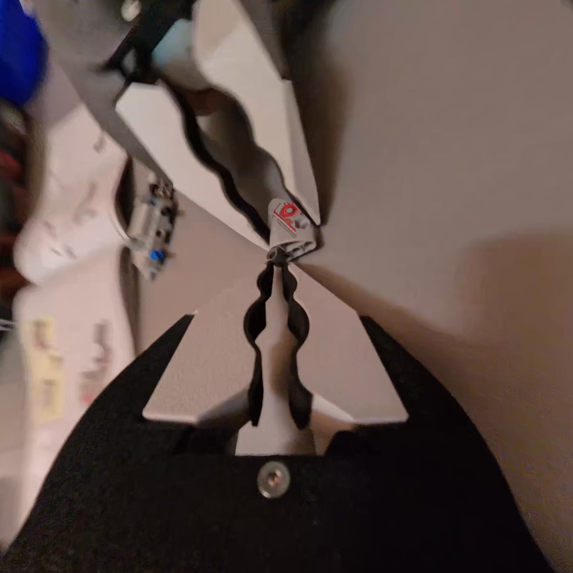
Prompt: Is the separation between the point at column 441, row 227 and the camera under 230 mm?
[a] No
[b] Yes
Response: b

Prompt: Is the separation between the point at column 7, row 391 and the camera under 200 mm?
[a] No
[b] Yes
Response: a

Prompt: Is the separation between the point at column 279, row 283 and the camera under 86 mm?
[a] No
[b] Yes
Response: a

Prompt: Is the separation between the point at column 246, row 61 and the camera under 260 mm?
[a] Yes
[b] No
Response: a

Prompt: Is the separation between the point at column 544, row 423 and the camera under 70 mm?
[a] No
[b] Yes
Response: a

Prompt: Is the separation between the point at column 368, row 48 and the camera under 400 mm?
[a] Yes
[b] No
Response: a

